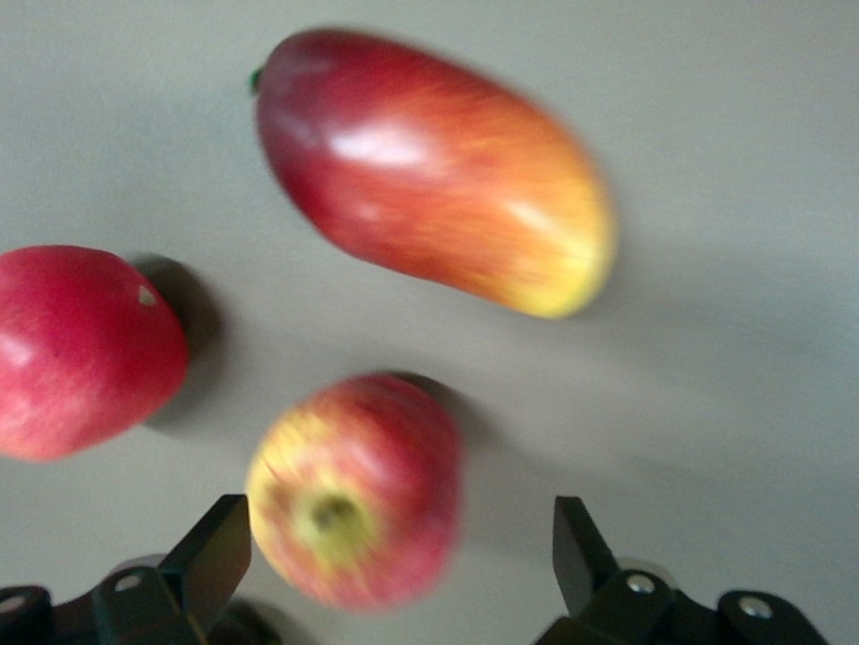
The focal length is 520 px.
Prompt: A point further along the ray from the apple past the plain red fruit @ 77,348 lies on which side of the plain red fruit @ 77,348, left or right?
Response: left

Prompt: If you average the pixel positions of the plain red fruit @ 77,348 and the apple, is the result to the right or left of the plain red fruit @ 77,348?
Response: right

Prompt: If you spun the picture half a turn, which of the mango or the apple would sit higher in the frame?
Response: the apple

